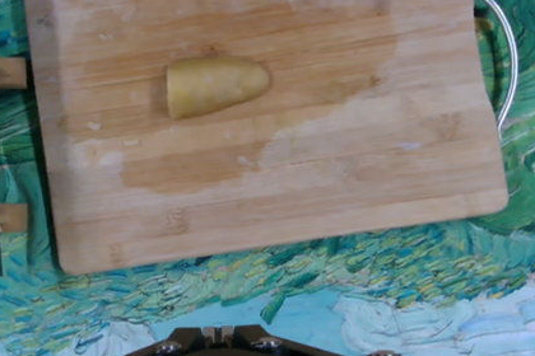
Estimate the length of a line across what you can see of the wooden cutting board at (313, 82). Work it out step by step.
Actual size ~ 32.9 cm
Endpoints: (40, 123), (478, 58)
Size in the image = sqrt((478 - 40)**2 + (123 - 58)**2) = 443 px
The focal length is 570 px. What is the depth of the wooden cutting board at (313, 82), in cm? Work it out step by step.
Depth = focal length * actual size / size in the image = 570 * 32.9 / 443 = 42.3 cm
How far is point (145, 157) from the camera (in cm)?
43.2
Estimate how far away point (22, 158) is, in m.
0.45
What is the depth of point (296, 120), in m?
0.43
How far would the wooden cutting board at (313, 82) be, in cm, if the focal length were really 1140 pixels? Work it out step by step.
Depth = focal length * actual size / size in the image = 1140 * 32.9 / 443 = 84.7 cm
